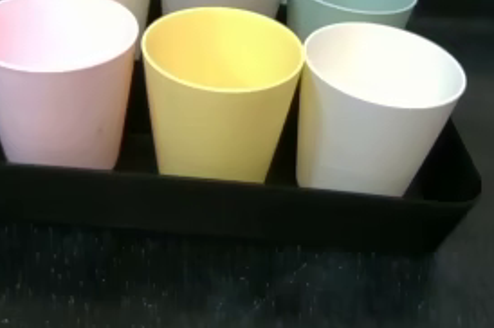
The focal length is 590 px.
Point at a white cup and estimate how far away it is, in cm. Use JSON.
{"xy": [379, 105], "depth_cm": 24.4}
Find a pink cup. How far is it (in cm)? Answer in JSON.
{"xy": [53, 76], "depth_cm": 24.1}
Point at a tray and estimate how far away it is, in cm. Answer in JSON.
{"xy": [202, 204], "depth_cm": 26.9}
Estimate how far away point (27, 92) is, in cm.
24.6
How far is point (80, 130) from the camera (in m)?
0.27
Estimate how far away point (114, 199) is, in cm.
26.8
